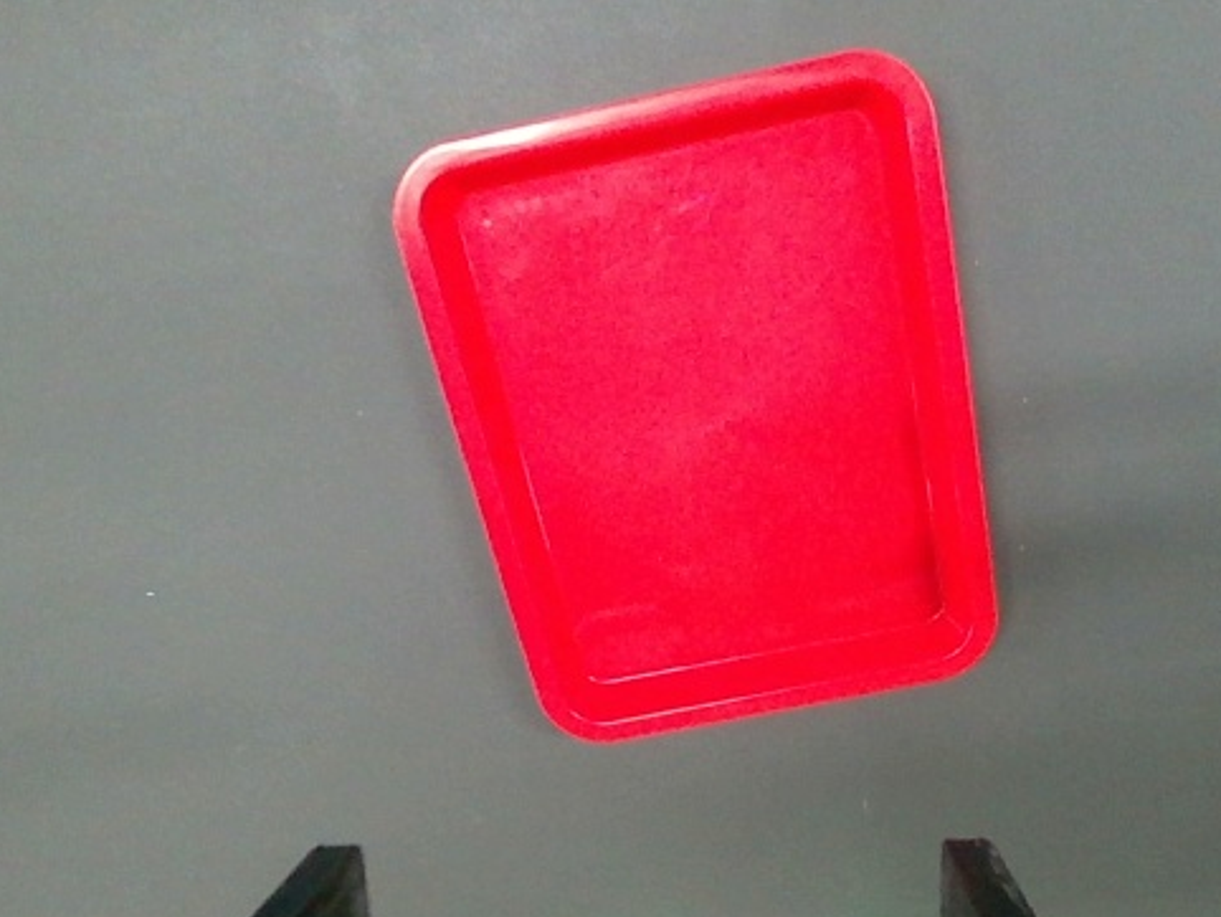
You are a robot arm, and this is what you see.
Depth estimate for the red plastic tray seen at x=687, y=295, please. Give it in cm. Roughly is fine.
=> I'd estimate 51 cm.
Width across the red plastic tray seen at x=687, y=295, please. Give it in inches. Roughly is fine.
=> Roughly 10 in.
